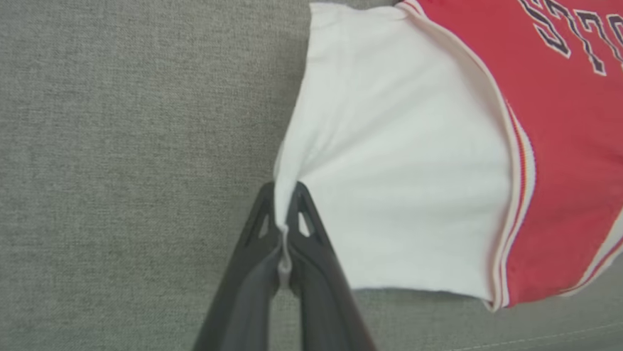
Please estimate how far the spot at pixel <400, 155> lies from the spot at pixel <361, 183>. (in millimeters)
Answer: 22 mm.
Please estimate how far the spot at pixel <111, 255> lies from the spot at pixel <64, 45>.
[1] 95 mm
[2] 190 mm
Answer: 1
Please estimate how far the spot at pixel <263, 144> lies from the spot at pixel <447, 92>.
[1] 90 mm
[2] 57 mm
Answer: 1
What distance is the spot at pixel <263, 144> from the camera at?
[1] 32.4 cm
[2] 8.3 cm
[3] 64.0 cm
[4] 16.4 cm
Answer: 4
